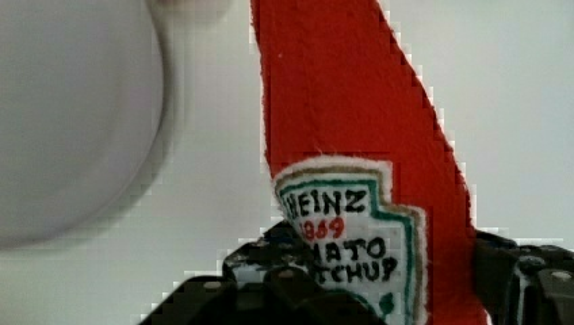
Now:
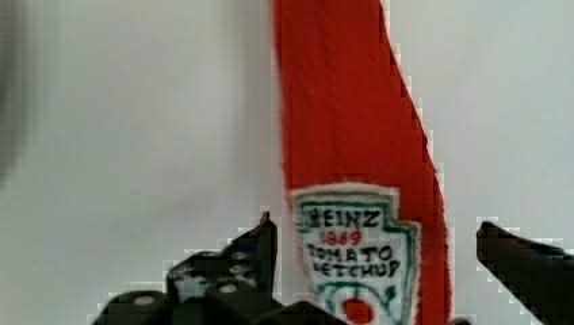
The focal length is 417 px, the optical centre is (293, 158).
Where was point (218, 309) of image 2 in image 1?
on the gripper
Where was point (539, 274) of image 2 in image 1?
on the gripper
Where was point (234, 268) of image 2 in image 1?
on the gripper
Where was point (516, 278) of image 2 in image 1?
on the gripper
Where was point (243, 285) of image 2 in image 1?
on the gripper
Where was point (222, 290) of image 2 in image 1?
on the gripper
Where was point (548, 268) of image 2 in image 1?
on the gripper
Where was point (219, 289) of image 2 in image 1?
on the gripper
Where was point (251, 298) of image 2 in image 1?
on the gripper
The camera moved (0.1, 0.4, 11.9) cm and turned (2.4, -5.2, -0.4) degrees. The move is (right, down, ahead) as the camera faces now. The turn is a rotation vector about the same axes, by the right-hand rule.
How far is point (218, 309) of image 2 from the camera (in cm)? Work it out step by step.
Match in image 1: it moves with the camera, so can't triangulate
Estimated depth ≈ 9.7 cm
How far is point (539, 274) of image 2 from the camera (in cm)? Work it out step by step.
Match in image 1: it moves with the camera, so can't triangulate
Estimated depth ≈ 12.9 cm
